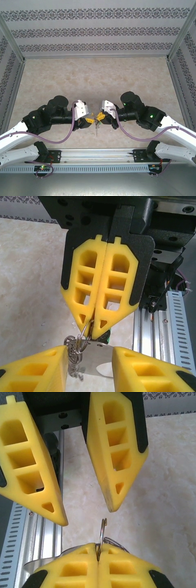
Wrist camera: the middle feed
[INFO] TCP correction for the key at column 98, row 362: right 0.6 centimeters, down 3.4 centimeters
